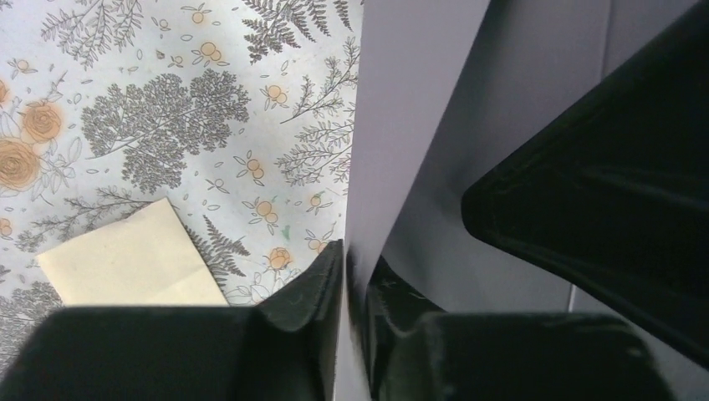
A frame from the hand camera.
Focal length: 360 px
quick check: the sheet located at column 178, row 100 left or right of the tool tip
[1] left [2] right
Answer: [1] left
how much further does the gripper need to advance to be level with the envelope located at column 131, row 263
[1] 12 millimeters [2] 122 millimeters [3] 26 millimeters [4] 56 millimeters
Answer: [4] 56 millimeters
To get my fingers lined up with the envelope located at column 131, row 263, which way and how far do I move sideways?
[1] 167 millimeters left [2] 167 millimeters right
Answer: [1] 167 millimeters left
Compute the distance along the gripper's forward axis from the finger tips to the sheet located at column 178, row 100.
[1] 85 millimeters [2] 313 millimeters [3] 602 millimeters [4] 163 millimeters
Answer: [4] 163 millimeters
